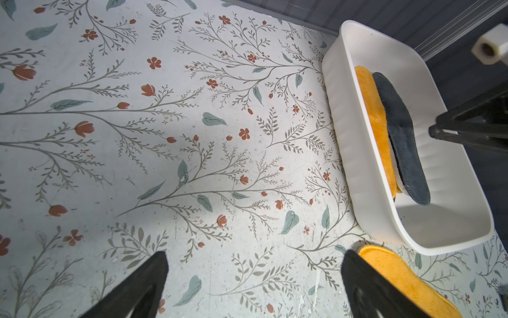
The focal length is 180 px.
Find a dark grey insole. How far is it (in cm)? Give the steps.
Position in the image: (401, 133)
Edges: (387, 79), (420, 204)
Size in the image = √((420 − 387)² + (204 − 79)²) = 129 px
True size ≈ 24.5 cm
Distance = focal length × true size / size in the image = 180 × 24.5 / 129 = 34.2 cm
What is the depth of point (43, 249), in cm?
14.5
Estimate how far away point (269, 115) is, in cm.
27.4
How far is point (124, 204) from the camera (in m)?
0.174
